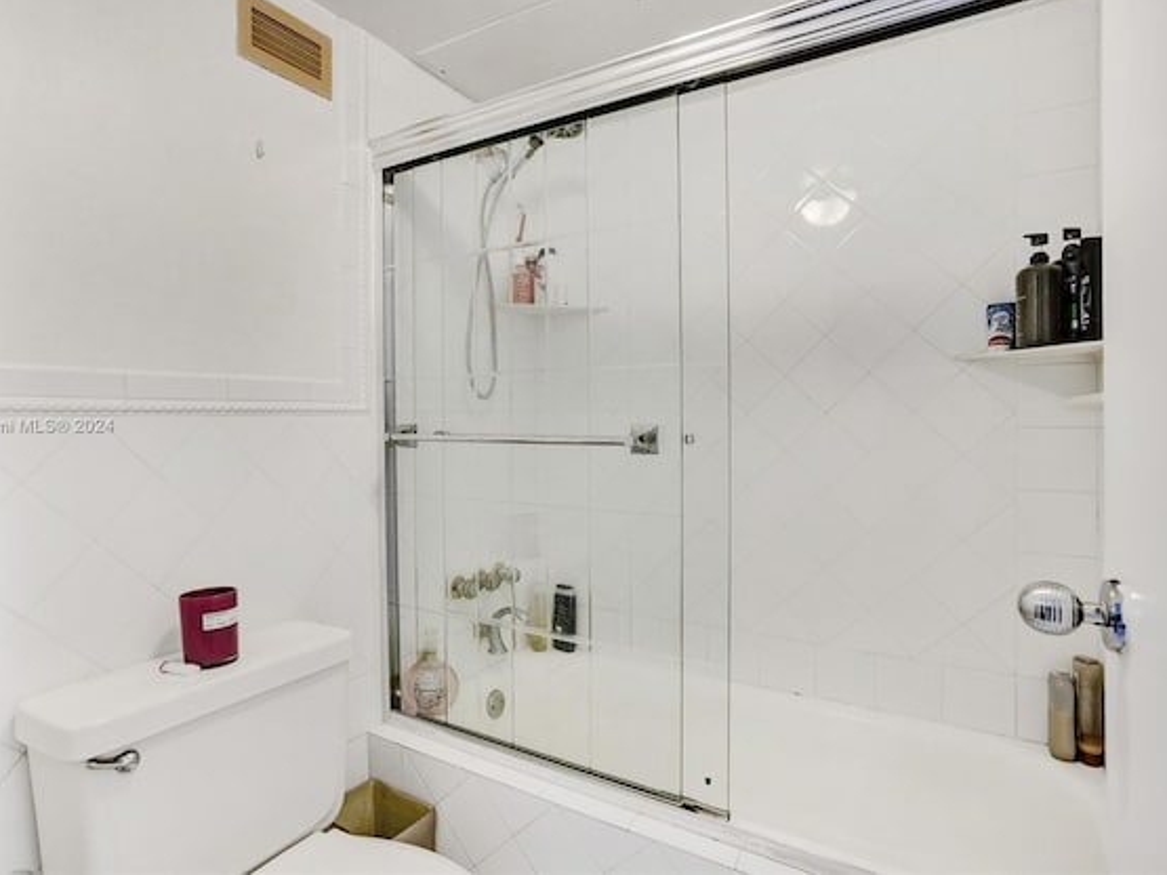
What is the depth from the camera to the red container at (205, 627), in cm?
124.8
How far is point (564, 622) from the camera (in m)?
1.533
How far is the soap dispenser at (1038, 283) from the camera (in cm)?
150.6
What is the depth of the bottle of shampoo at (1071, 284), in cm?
147.4
